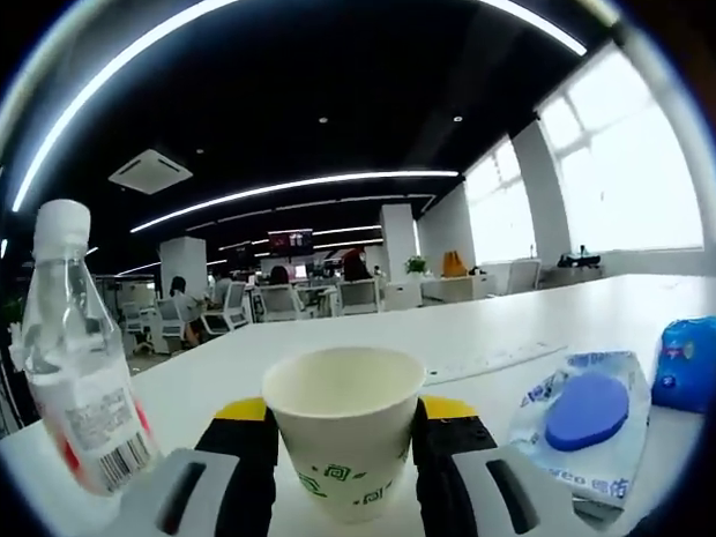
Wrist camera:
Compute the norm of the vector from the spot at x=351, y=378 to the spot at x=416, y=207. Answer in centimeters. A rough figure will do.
649 centimeters
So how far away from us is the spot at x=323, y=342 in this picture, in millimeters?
534 millimeters
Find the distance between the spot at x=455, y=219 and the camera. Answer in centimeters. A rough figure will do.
504 centimeters
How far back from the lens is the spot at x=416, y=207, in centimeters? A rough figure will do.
619 centimeters
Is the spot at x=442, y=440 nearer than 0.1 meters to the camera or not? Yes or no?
yes
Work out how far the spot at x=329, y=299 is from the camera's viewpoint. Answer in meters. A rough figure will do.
2.90 meters
